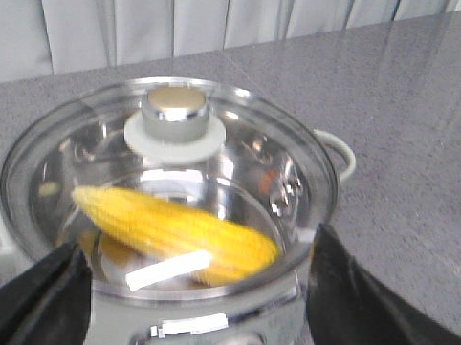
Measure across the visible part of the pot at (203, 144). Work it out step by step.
True size ≈ 25.3 cm
Edge pixels: (62, 105), (293, 344)
Size in the image = sqrt((293 - 62)^2 + (344 - 105)^2) = 332 px
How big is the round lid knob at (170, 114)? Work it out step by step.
True size ≈ 4.2 cm
Edge pixels: (142, 114), (208, 114)
Size in the image = 208 - 142 = 66 px
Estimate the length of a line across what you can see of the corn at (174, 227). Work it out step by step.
True size ≈ 4.7 cm
Edge pixels: (163, 259), (182, 205)
Size in the image = sqrt((182 - 163)^2 + (259 - 205)^2) = 57 px
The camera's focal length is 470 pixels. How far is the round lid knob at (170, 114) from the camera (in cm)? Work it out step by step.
Distance from the camera = focal length * true size / size in the image = 470 * 4.2 / 66 = 29.9 cm
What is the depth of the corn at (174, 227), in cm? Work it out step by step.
Distance from the camera = focal length * true size / size in the image = 470 * 4.7 / 57 = 38.8 cm
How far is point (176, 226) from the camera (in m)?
0.359
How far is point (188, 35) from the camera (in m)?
0.762
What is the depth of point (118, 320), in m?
0.264
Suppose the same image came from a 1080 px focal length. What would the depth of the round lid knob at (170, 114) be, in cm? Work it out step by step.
Distance from the camera = focal length * true size / size in the image = 1080 * 4.2 / 66 = 68.7 cm
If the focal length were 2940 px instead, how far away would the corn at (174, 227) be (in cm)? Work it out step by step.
Distance from the camera = focal length * true size / size in the image = 2940 * 4.7 / 57 = 242.4 cm
